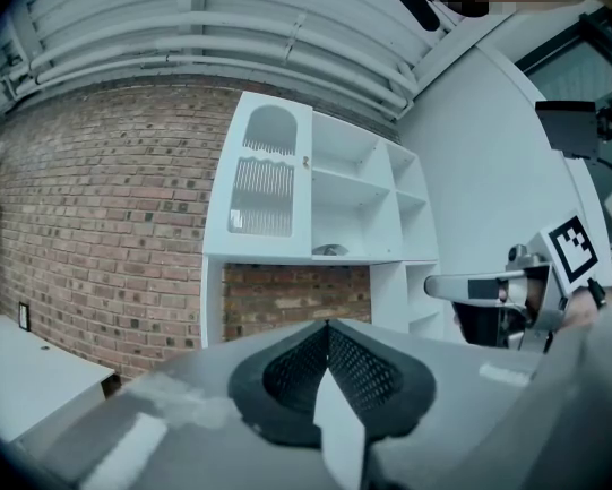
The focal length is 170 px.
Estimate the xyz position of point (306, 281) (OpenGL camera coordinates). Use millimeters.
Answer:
(-1, -173, -804)

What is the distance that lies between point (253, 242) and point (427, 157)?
1.39m

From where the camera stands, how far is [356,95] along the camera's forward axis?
97.8cm

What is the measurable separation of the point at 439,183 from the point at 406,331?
3.358 feet

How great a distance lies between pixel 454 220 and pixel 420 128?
33.53 inches

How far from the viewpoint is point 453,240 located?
34.30 inches

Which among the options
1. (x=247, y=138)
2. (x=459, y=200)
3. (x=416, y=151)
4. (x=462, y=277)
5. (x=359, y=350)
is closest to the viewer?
(x=359, y=350)

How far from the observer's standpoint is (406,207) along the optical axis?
83.7cm

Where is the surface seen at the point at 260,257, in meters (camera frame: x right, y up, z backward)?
(-0.127, -0.036, -0.475)

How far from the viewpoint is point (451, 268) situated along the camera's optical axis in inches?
34.23

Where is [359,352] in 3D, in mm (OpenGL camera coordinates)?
(26, -56, -78)

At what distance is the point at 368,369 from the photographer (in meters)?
0.07

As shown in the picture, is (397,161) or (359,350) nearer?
(359,350)

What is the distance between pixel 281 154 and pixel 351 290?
2.362 feet

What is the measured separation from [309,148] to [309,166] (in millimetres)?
81

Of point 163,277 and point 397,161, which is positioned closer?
point 163,277

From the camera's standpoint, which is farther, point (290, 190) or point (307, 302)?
point (307, 302)

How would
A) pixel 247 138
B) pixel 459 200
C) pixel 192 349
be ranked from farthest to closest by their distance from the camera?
pixel 459 200 > pixel 192 349 > pixel 247 138

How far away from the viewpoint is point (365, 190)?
70.0 cm

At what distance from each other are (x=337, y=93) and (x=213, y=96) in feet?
2.98

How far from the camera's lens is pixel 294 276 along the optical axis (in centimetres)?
79.0

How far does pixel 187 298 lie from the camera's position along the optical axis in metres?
0.64

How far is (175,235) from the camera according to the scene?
2.156 feet
